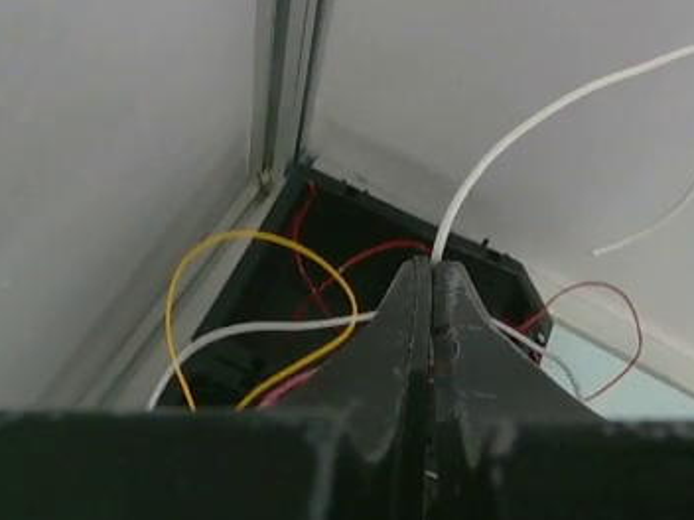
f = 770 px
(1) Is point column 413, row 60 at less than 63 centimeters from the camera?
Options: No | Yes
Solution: Yes
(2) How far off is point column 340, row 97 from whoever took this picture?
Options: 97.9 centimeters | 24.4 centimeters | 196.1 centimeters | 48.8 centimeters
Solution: 48.8 centimeters
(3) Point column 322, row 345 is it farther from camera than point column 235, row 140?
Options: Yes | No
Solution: No
